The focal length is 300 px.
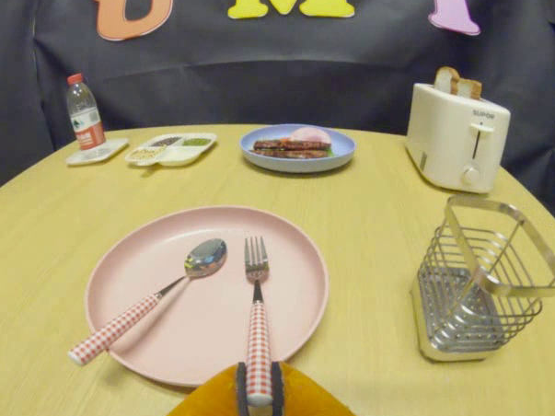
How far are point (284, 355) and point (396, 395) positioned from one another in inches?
3.15

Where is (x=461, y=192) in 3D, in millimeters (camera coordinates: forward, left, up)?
(413, -297, 36)

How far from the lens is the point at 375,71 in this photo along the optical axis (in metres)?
0.690

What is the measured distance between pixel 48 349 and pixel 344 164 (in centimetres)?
49.6

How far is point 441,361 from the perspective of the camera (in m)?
0.160

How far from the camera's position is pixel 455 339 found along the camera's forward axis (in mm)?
158

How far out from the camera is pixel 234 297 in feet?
0.718

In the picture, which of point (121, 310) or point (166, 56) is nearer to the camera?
point (121, 310)

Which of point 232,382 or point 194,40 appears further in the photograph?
point 194,40

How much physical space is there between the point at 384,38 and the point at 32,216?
91.0 centimetres

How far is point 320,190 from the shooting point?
39.9cm

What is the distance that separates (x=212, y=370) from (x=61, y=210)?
0.380 m

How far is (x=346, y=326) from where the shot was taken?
0.631 feet

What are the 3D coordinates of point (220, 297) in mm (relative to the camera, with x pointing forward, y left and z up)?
(219, 45, -80)

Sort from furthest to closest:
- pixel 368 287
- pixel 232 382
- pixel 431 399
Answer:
1. pixel 368 287
2. pixel 431 399
3. pixel 232 382

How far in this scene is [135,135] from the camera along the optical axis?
695 millimetres

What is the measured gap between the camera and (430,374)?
0.493ft
